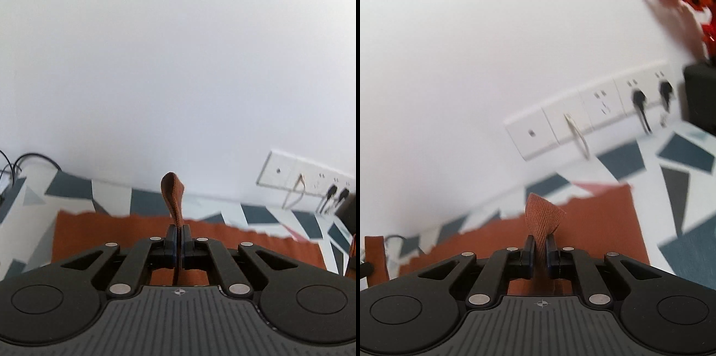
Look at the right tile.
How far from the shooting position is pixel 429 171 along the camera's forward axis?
460 mm

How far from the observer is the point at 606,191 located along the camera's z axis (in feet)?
1.16

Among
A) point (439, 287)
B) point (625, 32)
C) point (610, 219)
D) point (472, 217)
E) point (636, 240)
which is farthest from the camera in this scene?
point (472, 217)

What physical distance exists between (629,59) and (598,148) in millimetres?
231

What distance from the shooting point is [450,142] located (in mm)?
434

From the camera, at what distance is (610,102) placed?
419 mm

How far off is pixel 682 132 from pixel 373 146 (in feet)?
2.52

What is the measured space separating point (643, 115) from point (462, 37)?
43.9cm

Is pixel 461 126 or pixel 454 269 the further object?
pixel 461 126

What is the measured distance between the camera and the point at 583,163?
0.47 metres

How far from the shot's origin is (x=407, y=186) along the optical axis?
1.557 ft

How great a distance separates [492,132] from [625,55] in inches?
13.62

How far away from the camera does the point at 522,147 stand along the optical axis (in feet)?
1.49

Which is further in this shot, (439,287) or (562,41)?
(562,41)

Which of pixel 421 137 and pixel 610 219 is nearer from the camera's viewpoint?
pixel 610 219

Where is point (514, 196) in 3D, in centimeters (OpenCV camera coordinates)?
(-5.6, 4.2, 48.1)

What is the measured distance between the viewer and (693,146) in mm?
338

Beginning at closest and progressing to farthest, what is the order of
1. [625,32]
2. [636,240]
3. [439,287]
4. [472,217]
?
[439,287] → [636,240] → [625,32] → [472,217]

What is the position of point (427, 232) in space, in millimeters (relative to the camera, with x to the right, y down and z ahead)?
(-330, 157, 537)

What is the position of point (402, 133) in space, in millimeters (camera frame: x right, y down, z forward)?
(-322, -111, 407)

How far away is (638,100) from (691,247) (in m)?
0.34

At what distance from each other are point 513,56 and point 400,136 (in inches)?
12.47

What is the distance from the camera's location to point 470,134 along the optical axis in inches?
16.93
